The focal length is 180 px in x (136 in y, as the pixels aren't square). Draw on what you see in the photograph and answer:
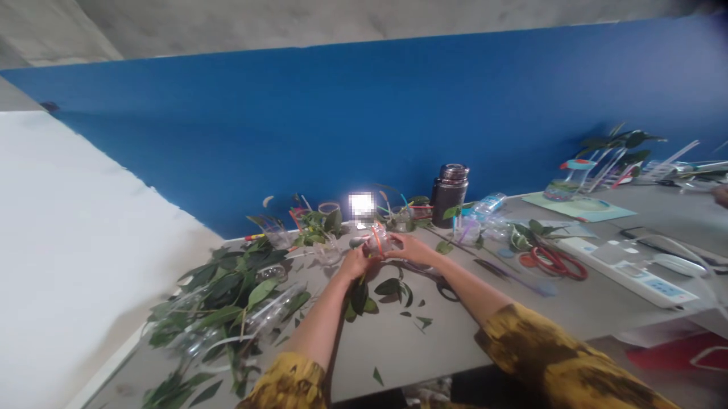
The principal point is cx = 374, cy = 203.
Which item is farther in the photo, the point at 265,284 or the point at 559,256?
the point at 559,256

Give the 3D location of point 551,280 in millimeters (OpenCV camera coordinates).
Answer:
(389, 225, 394)

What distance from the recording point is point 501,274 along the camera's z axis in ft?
1.382

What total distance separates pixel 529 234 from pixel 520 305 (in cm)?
34.3

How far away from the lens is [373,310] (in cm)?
36.7

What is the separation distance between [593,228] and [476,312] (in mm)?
543

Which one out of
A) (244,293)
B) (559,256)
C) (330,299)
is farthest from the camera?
(559,256)

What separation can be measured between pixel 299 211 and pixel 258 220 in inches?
4.52

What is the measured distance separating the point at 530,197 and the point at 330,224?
79.3cm

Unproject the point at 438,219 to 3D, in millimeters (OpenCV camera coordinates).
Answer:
(210, 73, 591)

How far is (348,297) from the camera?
390 mm

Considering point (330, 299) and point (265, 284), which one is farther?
point (265, 284)

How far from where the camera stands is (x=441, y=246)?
513 mm

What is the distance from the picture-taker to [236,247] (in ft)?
1.951

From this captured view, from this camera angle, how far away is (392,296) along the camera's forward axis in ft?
1.227

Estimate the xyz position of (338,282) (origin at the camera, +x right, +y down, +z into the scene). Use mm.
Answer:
(-73, 213, 361)

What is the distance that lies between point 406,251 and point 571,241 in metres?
0.434

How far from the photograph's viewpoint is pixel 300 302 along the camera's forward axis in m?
0.399

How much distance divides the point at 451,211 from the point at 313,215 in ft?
1.283

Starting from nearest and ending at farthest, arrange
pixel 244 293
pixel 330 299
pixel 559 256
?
pixel 330 299 → pixel 244 293 → pixel 559 256

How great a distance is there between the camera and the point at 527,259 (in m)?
0.444

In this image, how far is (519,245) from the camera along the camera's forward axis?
468 millimetres
